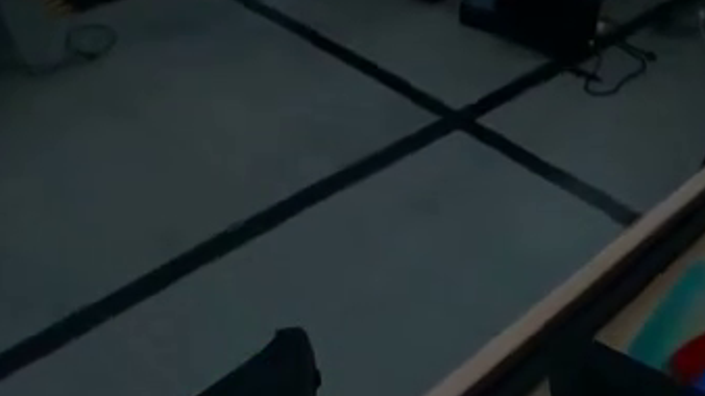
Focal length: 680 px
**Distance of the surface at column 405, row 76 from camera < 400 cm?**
yes

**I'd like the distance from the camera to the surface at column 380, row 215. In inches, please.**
70.9 in

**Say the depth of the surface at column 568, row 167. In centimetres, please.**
195.7 cm

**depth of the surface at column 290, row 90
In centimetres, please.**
230.0 cm

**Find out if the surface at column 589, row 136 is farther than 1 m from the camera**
yes

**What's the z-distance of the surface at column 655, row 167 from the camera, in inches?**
76.8 in

